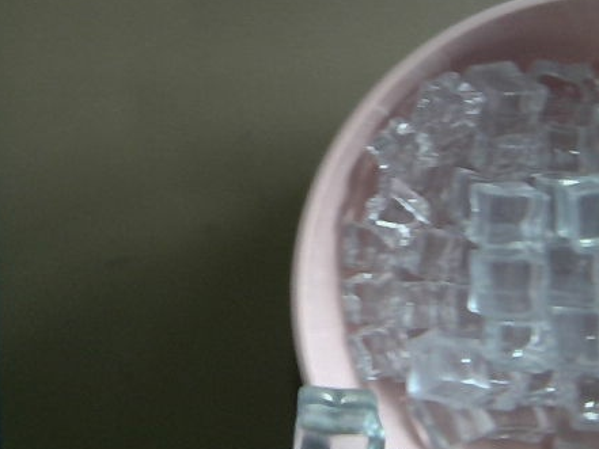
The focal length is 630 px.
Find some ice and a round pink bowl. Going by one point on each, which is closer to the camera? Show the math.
Ice: pixel (337, 429), depth ≈ 13.9 cm
Round pink bowl: pixel (584, 22), depth ≈ 21.5 cm
Compare the depths: 13.9 < 21.5
Answer: ice
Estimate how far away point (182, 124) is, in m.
0.308
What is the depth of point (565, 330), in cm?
23.9
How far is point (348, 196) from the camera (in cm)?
24.9
